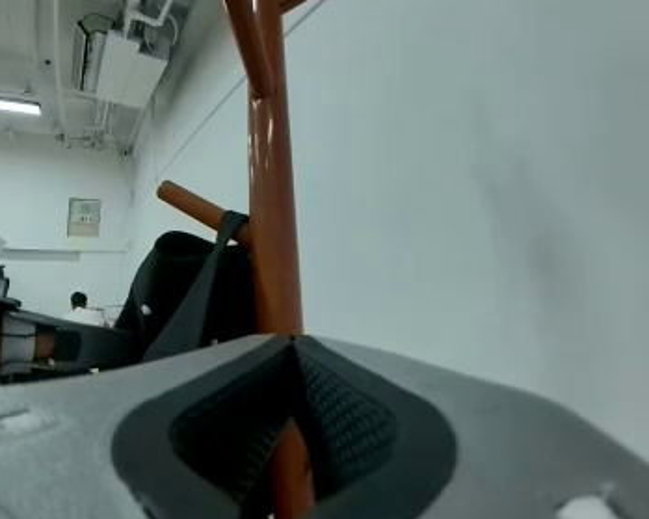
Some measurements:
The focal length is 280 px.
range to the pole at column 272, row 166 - 175 mm.
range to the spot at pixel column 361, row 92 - 667 mm.
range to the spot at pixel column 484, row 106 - 466 mm.
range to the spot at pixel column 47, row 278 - 2941 mm.
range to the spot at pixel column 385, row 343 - 684 mm.
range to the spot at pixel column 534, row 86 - 391 mm.
